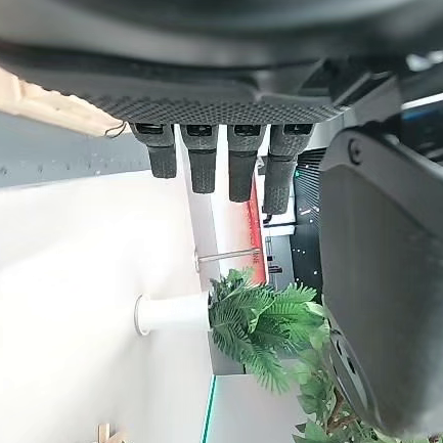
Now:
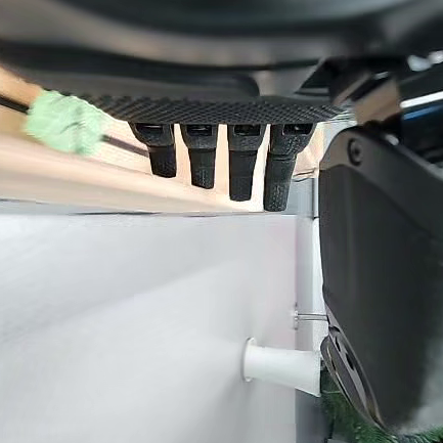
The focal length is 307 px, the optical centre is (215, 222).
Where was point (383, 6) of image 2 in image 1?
on the gripper
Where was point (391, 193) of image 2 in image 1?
on the gripper
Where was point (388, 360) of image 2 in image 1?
on the gripper
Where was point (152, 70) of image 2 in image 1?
on the gripper
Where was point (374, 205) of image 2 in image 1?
on the gripper
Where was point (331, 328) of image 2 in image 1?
on the gripper
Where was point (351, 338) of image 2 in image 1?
on the gripper
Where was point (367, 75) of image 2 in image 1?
on the gripper
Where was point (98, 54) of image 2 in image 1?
on the gripper
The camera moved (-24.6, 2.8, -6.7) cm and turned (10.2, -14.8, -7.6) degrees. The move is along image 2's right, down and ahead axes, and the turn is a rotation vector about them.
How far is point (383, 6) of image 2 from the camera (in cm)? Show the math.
Match in image 1: it moves with the camera, so can't triangulate
Estimated depth ≈ 4.5 cm
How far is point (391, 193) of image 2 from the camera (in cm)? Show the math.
Match in image 1: it moves with the camera, so can't triangulate
Estimated depth ≈ 6.1 cm
